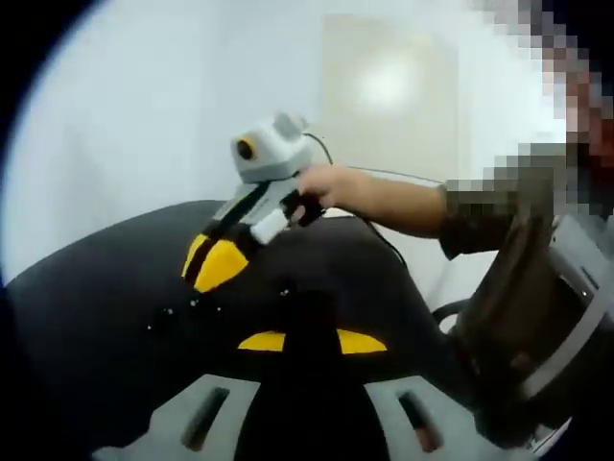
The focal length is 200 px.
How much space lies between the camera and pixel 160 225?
1.217ft

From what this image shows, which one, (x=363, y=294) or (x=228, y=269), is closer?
(x=228, y=269)

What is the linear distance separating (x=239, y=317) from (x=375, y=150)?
0.68 meters

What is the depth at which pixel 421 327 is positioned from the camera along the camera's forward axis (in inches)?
5.58

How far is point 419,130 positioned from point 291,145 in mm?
657

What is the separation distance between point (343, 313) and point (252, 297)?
82mm

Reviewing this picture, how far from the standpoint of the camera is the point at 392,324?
0.15m

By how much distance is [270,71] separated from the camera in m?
0.58

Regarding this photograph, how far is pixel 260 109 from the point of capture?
63.5 centimetres

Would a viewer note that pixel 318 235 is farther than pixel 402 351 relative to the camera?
Yes

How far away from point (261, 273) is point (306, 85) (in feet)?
2.29

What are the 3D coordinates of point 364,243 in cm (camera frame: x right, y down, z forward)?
(8.8, 1.1, 34.5)

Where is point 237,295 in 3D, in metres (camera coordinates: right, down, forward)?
(-0.070, 0.054, 0.174)

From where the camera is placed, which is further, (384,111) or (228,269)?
(384,111)

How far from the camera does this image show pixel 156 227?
358 mm

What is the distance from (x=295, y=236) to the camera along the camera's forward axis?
0.35 m

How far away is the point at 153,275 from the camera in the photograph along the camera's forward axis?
0.589 feet
